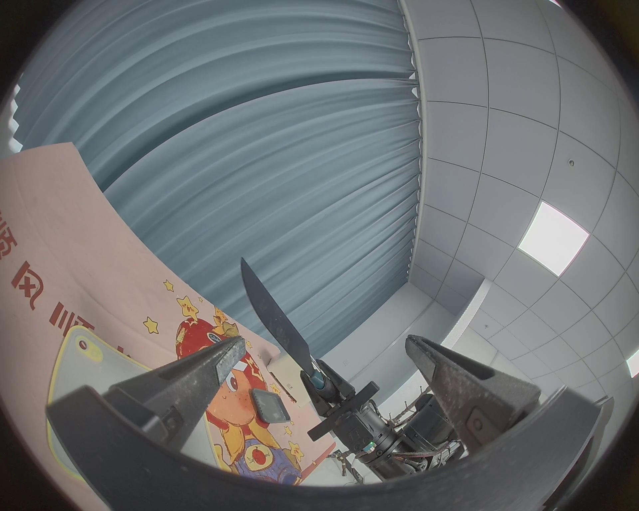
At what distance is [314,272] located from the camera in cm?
157.1

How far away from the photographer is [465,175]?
1.315 m

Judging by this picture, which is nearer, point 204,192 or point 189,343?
point 189,343

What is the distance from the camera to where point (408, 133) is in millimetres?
1350

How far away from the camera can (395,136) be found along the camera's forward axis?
4.222ft

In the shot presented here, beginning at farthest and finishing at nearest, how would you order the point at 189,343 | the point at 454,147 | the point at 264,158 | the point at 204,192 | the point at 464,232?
1. the point at 464,232
2. the point at 454,147
3. the point at 264,158
4. the point at 204,192
5. the point at 189,343

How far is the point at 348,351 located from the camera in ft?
8.960

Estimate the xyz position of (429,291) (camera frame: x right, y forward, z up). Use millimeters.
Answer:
(2077, 2894, -696)

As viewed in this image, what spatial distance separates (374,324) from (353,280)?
1437 millimetres

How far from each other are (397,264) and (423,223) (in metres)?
0.763

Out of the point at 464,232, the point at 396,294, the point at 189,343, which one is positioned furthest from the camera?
the point at 396,294

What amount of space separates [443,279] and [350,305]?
1596 mm

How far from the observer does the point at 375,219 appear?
5.583ft

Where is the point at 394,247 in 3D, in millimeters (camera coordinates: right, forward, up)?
(1018, 2233, 97)

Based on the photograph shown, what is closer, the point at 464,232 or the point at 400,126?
the point at 400,126

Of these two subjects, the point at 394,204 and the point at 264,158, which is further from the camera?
the point at 394,204

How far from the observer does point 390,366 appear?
239.4 centimetres

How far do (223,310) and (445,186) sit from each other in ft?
8.195

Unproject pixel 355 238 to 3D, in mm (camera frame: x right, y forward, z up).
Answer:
(351, 1657, 157)

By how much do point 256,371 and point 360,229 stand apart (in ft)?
4.718

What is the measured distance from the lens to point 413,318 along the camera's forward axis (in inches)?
110.39

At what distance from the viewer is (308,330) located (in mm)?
2028

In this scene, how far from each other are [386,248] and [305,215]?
133.1cm
